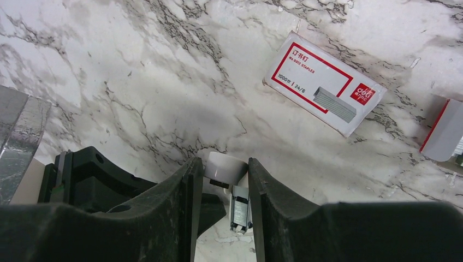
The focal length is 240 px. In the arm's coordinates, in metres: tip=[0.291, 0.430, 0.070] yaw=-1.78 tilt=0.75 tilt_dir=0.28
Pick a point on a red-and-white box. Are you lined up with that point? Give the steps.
Red-and-white box: at (314, 79)
Going straight down, the gripper lands at: (252, 142)
Error right in the picture ≈ 0.047 m
Error up in the picture ≈ 0.051 m
Picture right, in the arm's axes = (cos(yaw), sin(yaw)) = (cos(-1.78), sin(-1.78)) = (-0.208, -0.978)
Picture up, in the arm's axes = (-sin(yaw), cos(yaw)) = (0.978, -0.208)
Move = error right × picture right + error up × picture up = 0.047 × (-0.208, -0.978) + 0.051 × (0.978, -0.208) = (0.040, -0.057) m
Goal = tip + move = (0.291, 0.430) + (0.040, -0.057) = (0.331, 0.373) m
Length of the move = √(0.040² + (-0.057)²) = 0.070 m
Lined up (within 0.02 m)? 0.070 ≥ 0.02, so no
